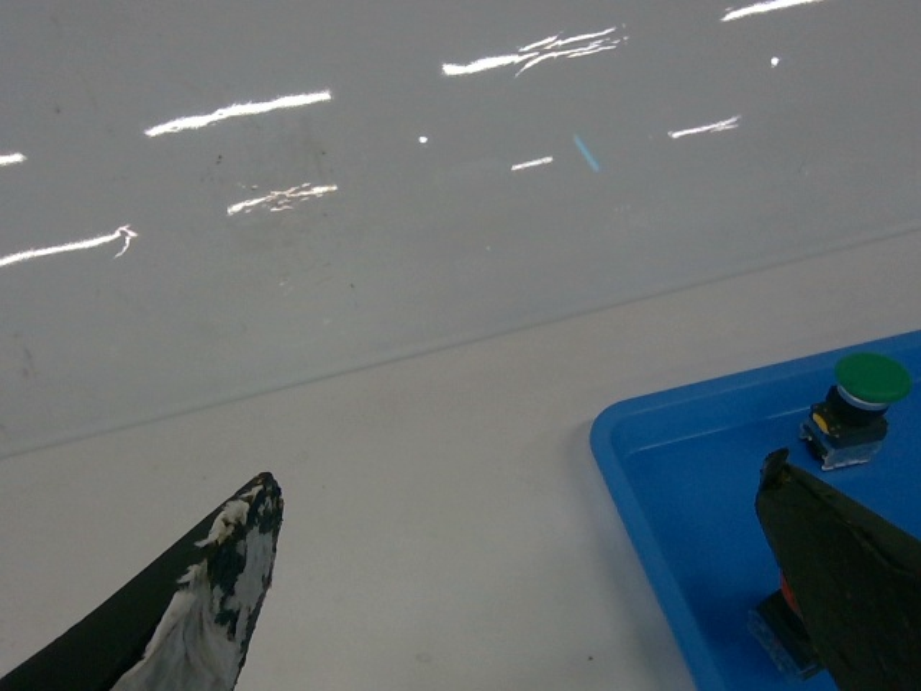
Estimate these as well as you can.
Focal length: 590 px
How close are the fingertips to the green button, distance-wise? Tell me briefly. About 31.6 cm.
